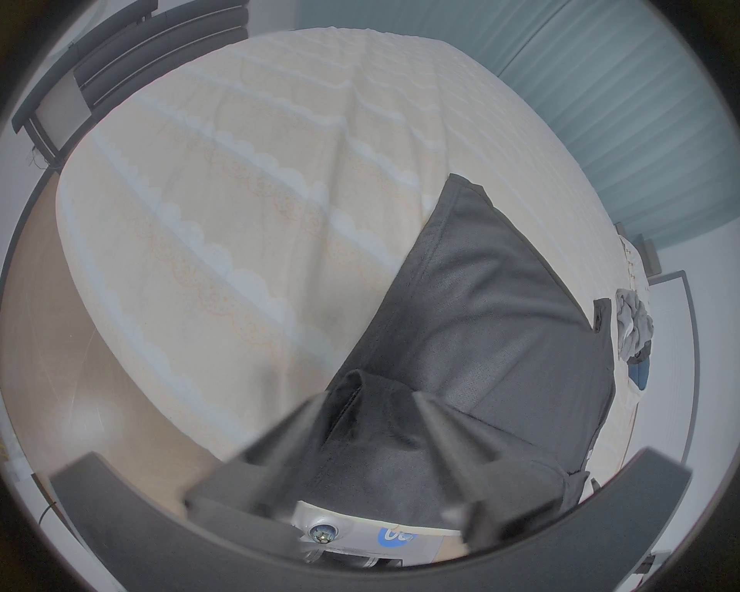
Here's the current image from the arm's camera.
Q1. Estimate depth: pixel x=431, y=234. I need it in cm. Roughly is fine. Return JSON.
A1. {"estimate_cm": 15}

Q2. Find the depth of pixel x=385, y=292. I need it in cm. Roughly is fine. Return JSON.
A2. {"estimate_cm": 14}

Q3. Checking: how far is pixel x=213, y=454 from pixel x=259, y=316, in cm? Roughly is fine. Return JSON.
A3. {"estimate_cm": 10}

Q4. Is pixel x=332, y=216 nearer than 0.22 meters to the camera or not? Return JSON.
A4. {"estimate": true}

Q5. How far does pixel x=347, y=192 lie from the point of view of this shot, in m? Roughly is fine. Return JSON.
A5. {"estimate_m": 0.14}

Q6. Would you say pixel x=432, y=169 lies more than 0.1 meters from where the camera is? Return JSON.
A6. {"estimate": true}

